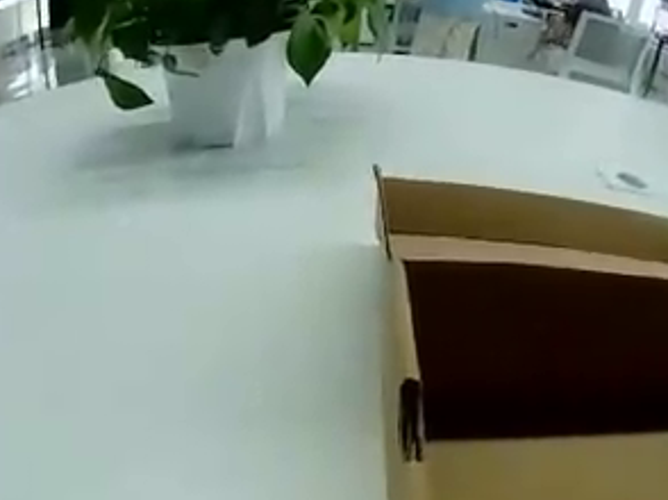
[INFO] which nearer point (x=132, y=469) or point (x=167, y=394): Point (x=132, y=469).
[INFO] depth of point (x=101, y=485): 20cm.
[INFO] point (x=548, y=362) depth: 20cm.
